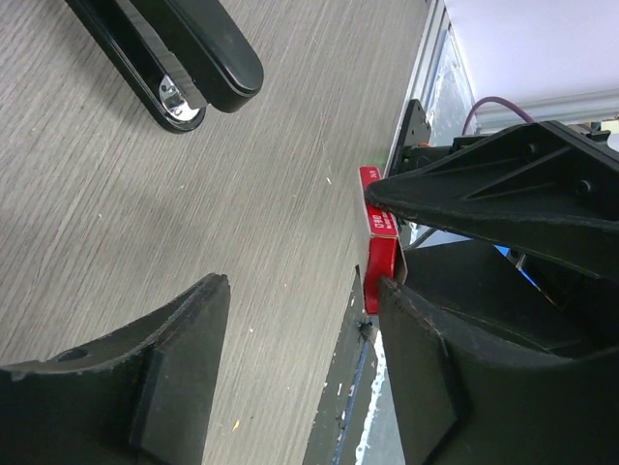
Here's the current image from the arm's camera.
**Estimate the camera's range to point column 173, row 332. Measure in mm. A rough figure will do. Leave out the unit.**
88

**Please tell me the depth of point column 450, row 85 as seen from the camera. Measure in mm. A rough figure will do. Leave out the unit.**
625

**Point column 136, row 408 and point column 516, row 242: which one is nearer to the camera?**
point column 136, row 408

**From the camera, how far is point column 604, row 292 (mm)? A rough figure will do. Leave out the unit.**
145

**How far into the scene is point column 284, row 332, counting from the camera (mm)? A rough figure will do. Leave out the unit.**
327

